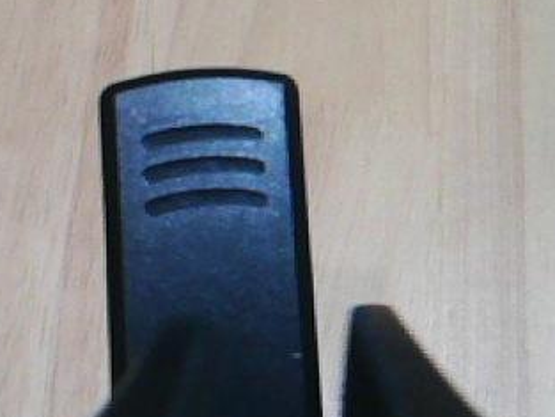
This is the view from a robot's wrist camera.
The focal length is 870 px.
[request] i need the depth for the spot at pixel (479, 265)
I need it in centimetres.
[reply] 21.8 cm.
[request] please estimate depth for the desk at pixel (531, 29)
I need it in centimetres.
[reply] 24.5 cm.
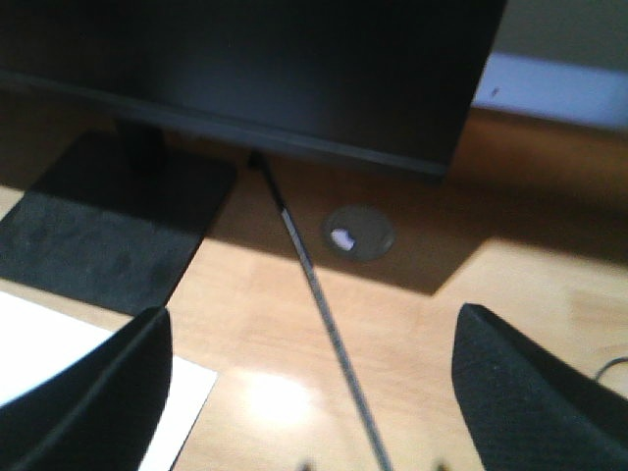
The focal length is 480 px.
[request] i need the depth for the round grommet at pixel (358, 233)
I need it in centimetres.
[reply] 45.6 cm.
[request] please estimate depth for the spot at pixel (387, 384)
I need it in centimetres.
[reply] 35.8 cm.
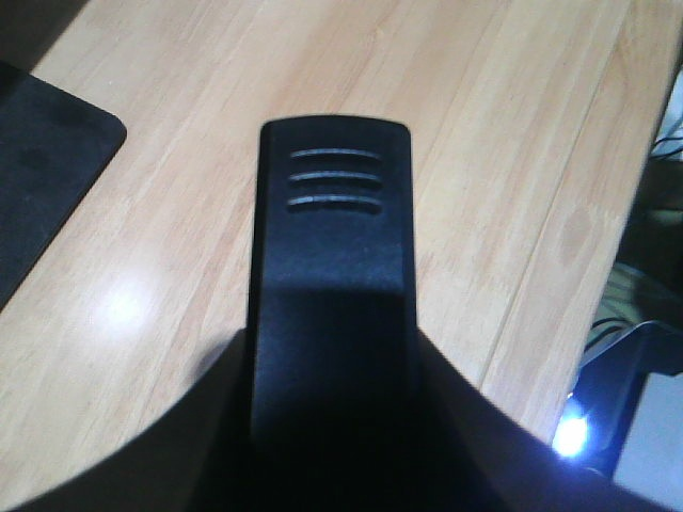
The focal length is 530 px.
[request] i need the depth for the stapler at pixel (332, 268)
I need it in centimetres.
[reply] 9.7 cm.
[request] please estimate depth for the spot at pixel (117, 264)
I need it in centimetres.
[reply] 30.5 cm.
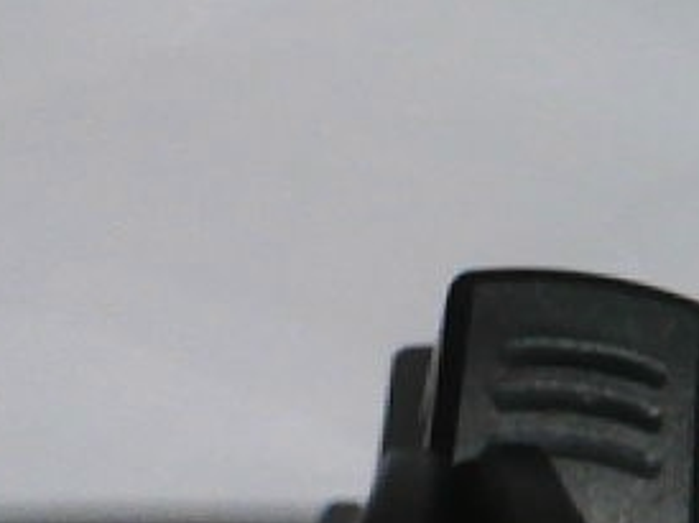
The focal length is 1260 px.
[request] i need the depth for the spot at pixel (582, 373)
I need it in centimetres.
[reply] 14.1 cm.
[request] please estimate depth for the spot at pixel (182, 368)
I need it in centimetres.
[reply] 19.5 cm.
